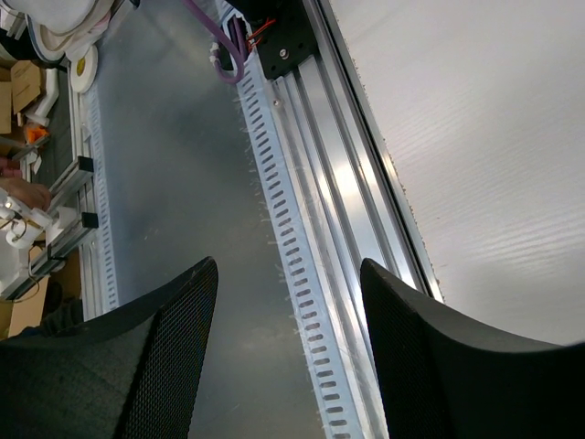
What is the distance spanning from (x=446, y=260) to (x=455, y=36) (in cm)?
18.5

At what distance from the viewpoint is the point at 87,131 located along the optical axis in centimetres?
70.9

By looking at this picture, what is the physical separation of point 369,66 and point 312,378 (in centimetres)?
30.4

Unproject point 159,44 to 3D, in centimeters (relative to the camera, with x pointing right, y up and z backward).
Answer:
(-21.9, 28.5, -57.9)

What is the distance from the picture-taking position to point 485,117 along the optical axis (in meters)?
0.274

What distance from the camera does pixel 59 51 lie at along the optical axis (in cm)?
72.2

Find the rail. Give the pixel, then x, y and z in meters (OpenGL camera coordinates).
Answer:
[311, 137], at (0.018, 0.085, -0.373)

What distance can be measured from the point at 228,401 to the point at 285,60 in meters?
0.387

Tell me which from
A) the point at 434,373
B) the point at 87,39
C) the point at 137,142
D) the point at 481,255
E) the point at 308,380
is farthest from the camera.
the point at 87,39

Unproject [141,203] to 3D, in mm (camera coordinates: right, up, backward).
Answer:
(-239, 25, -559)

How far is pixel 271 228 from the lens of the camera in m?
0.393

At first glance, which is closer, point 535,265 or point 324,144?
point 535,265

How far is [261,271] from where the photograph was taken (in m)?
0.395

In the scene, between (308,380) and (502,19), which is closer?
(502,19)

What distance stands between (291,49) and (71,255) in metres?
0.593

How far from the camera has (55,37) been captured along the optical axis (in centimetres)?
69.7

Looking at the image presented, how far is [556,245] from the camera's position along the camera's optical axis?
0.239 m

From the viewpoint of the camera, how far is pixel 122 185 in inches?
23.66
